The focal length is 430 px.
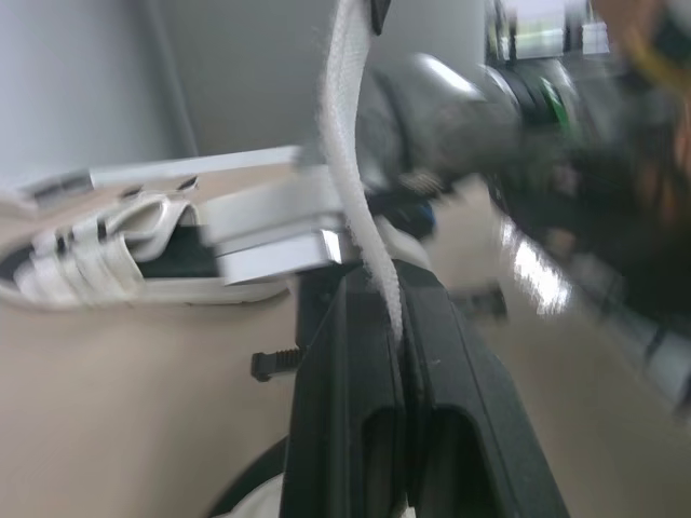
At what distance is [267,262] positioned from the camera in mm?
123

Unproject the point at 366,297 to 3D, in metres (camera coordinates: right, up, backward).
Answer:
(0.003, -0.007, -0.071)

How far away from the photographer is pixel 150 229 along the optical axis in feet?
1.053

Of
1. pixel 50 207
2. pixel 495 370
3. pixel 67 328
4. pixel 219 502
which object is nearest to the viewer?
pixel 495 370

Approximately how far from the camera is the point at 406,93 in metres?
0.224

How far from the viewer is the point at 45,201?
544mm

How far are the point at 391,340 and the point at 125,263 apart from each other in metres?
0.290

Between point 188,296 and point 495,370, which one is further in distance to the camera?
point 188,296

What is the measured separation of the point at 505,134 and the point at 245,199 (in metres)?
0.166

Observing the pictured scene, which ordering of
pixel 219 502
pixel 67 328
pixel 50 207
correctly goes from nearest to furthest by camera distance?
pixel 219 502 → pixel 67 328 → pixel 50 207

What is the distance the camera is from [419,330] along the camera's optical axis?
0.215 ft

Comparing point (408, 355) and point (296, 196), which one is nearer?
point (408, 355)

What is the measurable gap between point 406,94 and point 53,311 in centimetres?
28.5

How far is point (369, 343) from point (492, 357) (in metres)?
0.019

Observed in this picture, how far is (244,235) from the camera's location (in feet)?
0.401

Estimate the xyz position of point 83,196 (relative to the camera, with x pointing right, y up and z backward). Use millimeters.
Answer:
(-349, 80, -558)

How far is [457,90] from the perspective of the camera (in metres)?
0.222

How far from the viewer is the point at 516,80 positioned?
235 mm

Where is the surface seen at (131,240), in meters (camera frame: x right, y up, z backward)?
(-0.159, 0.013, -0.311)

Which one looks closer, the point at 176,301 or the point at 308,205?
the point at 308,205

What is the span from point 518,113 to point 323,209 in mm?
162

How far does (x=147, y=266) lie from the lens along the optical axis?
1.017ft
